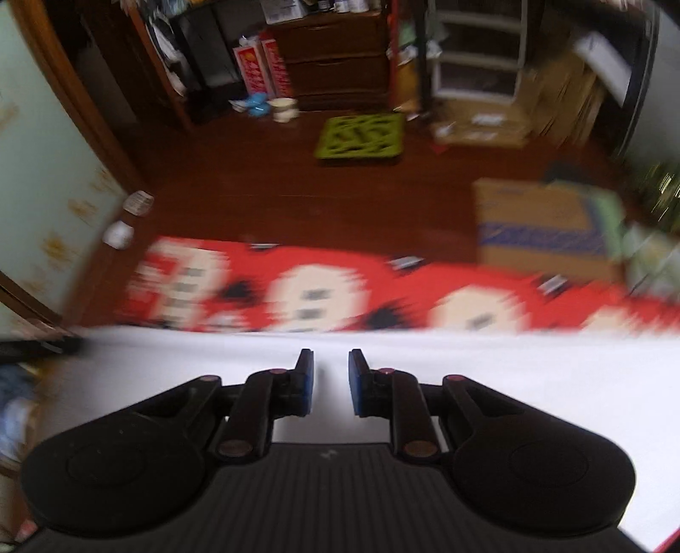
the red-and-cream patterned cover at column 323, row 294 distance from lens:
25.9 centimetres
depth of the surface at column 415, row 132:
119.6 centimetres
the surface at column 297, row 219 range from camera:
103.2 centimetres
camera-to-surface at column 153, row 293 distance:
29.2 centimetres
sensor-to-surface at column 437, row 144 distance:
112.9 centimetres
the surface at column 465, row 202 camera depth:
94.6 centimetres
